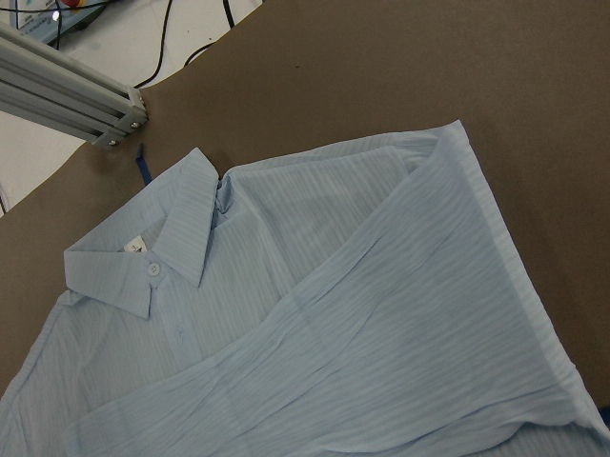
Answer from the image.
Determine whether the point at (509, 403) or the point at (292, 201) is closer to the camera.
The point at (509, 403)

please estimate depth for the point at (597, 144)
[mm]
270 mm

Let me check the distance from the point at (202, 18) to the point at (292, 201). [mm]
359 mm

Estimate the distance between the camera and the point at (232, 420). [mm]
357 mm

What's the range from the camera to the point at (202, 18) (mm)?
581 mm

